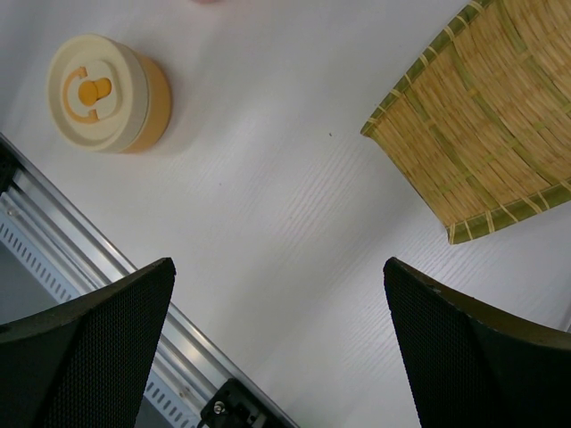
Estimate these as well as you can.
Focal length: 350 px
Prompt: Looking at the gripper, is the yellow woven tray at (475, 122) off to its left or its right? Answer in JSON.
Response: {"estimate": "right"}

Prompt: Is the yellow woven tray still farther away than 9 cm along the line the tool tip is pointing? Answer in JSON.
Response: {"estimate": true}

